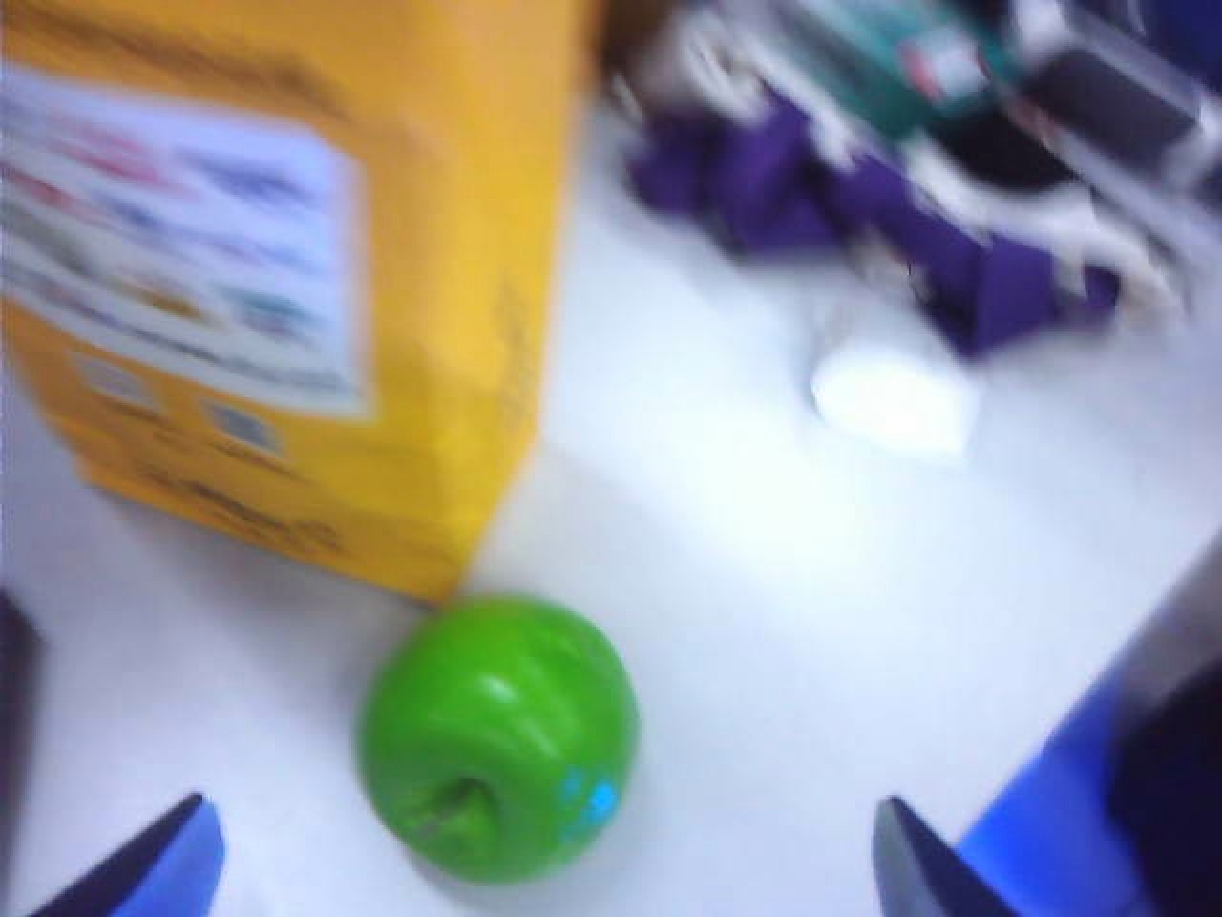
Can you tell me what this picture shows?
A blurry view of a white surface with a green apple between two gripper fingers, a yellow-orange package, a small white object and some purple and green items in the background.
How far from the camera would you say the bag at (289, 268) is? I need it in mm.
193
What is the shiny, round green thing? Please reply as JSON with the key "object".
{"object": "apple"}
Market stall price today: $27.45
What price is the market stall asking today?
$27.45
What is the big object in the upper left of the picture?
It is a yellow-orange package with a white printed label on it.
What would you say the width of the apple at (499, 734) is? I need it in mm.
78
